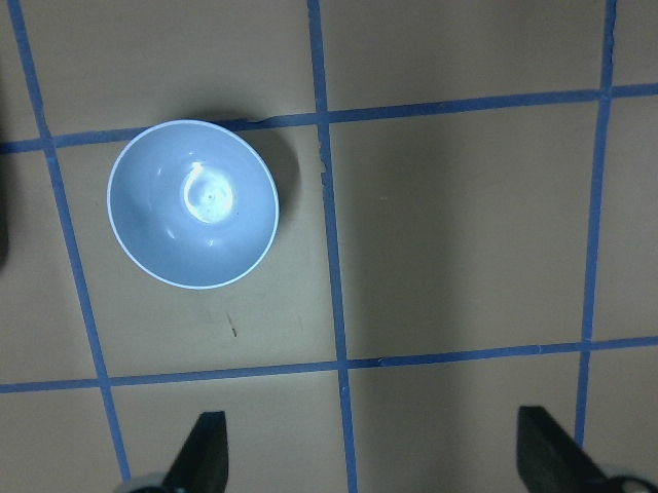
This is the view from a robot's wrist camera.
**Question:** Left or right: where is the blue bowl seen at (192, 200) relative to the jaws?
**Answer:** left

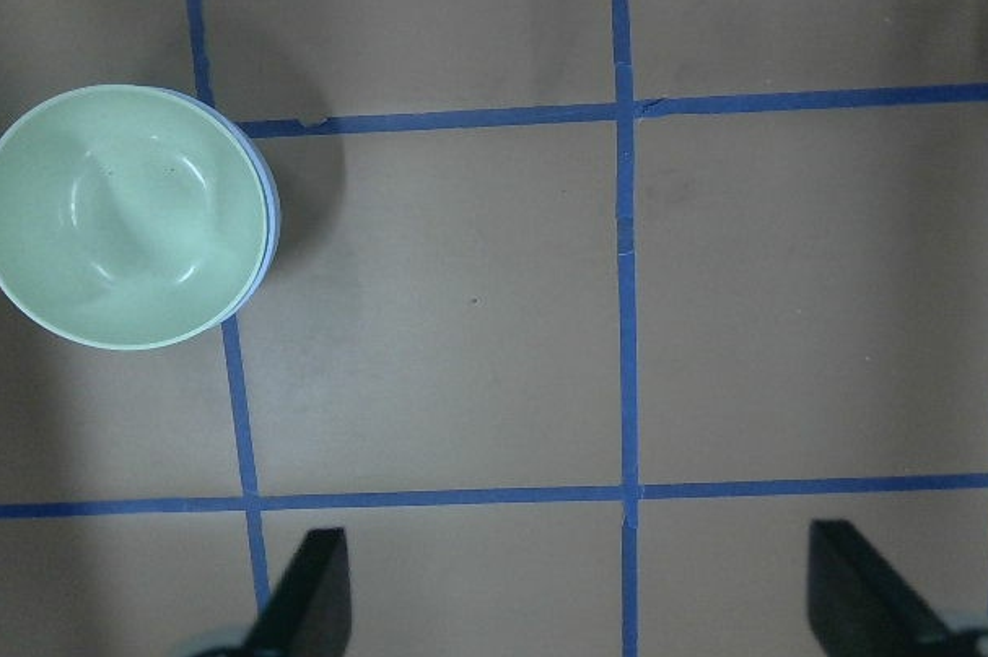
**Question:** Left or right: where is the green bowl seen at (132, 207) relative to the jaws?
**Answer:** left

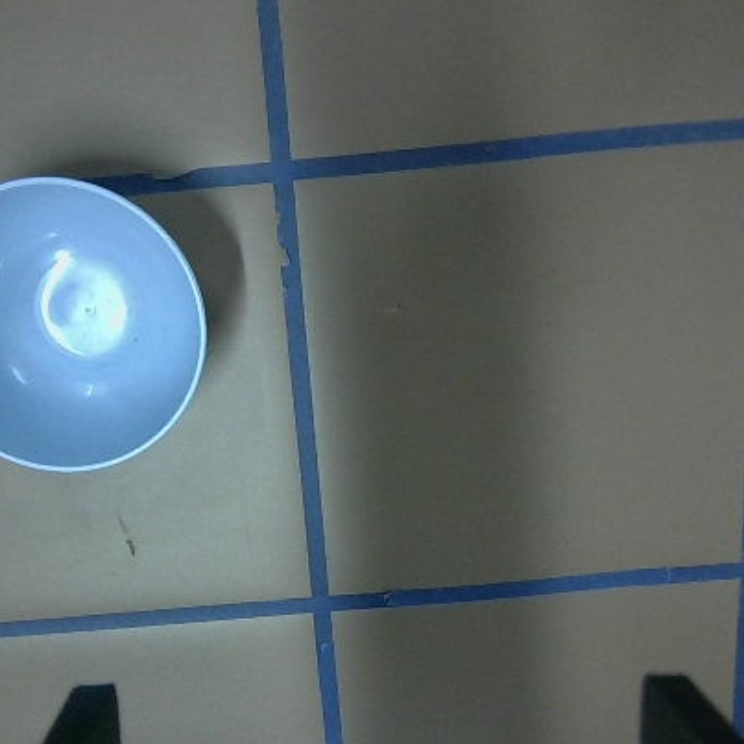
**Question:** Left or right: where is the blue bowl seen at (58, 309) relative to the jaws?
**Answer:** left

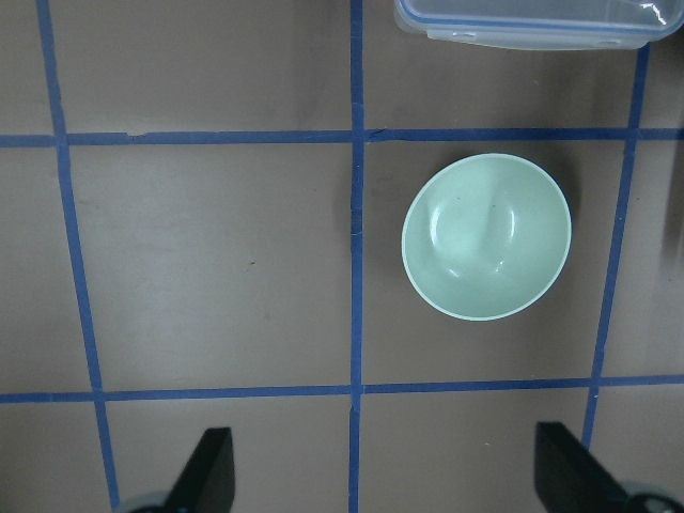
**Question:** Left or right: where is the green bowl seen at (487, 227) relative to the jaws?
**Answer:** right

